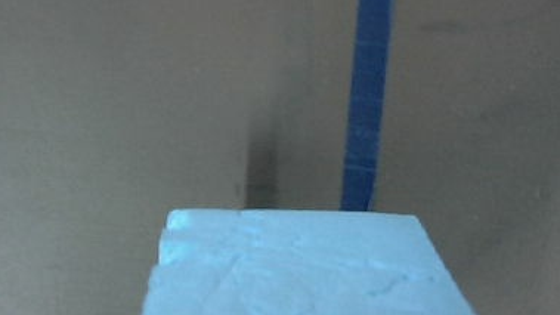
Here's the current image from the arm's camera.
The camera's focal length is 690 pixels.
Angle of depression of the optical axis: 77°
